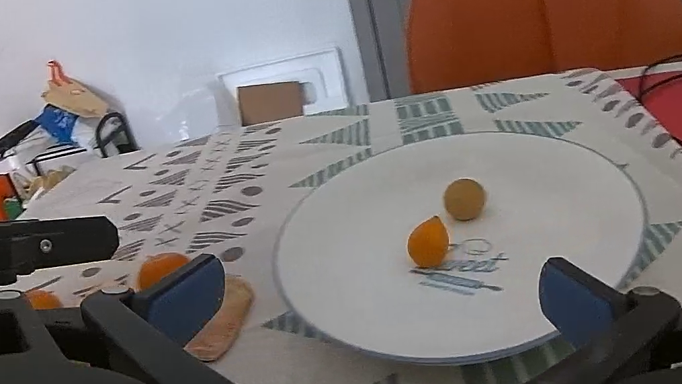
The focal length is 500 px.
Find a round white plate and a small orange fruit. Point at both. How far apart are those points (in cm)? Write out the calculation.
Round white plate: at (348, 274), depth ≈ 28.3 cm
Small orange fruit: at (426, 247), depth ≈ 27.7 cm
Offset across the image ≈ 4.7 cm
Depth offset = 28.3 - 27.7 = 0.6 cm
Total distance = sqrt(offset across the image^2 + depth offset^2) = sqrt(4.7^2 + 0.6^2) = 4.7 cm
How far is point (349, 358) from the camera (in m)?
0.23
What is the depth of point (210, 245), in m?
0.35
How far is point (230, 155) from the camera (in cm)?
51.5
